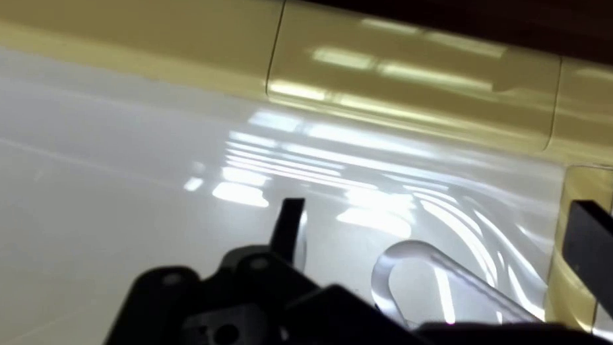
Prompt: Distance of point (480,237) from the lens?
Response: 32cm.

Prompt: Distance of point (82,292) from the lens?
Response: 44cm.

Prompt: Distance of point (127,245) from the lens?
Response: 44cm.

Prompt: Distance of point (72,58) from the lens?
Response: 28cm.

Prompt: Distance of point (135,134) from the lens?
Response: 43cm.

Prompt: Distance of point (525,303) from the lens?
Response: 28cm.

